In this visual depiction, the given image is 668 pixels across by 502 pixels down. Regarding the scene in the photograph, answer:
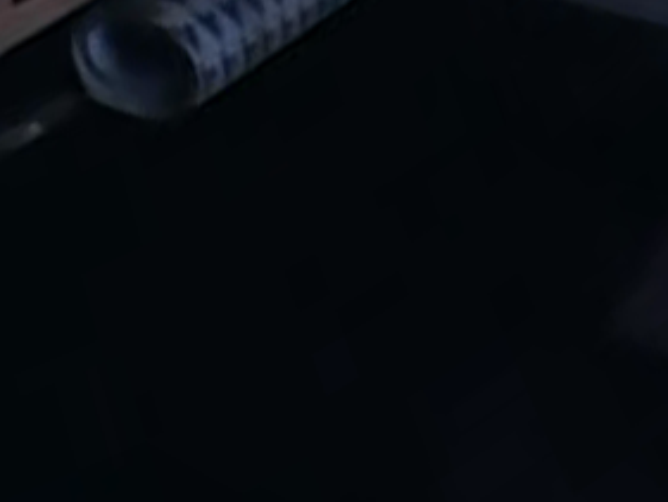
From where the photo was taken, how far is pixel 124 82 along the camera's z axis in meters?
1.162

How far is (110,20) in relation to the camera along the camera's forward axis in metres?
1.147

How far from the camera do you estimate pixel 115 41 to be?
1.148 m

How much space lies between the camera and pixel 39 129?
1.161 m

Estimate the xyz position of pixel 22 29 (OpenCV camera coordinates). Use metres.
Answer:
(-0.186, -0.132, 0.955)

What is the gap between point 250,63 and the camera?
1201 mm

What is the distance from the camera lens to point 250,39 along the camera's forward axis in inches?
46.81

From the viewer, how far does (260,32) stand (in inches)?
47.18

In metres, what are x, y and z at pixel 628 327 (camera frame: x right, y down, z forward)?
(0.189, 0.049, 1.054)

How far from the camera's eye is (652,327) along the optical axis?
3.475ft

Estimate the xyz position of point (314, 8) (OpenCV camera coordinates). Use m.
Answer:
(-0.015, -0.188, 1.258)

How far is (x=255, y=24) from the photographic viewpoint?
46.72 inches
